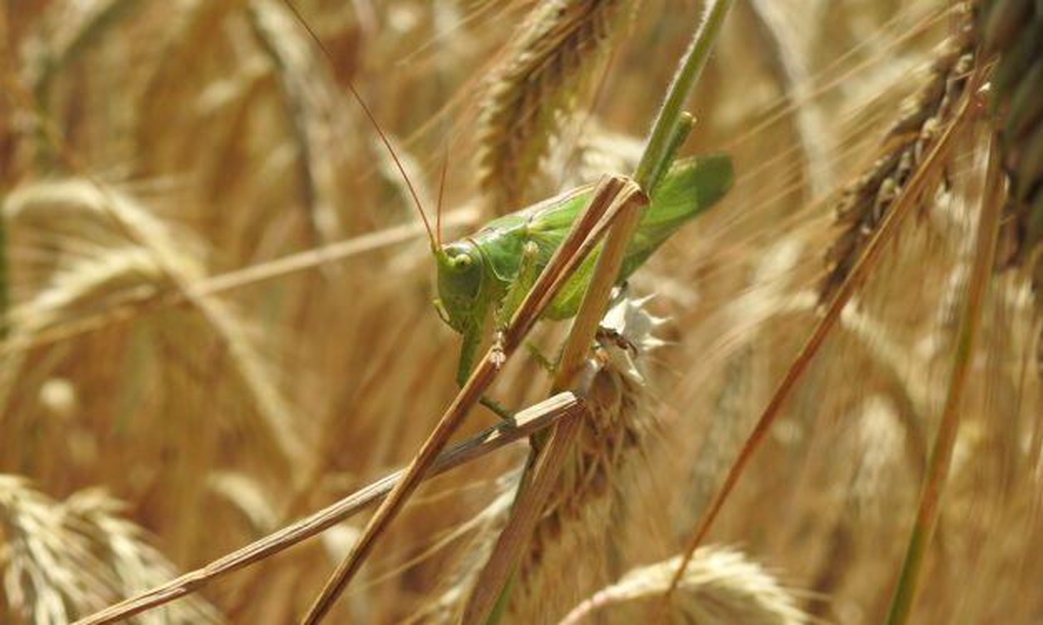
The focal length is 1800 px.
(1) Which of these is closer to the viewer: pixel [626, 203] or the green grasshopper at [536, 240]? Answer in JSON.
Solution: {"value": "pixel [626, 203]"}
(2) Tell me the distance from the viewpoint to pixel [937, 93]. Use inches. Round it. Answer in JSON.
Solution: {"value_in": 9}
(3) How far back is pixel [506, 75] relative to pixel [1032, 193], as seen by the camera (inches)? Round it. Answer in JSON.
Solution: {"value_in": 3}
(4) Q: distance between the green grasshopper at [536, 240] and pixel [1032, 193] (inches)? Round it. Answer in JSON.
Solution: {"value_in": 3}
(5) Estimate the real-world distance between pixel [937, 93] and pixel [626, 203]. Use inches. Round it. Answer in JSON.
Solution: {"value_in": 2}
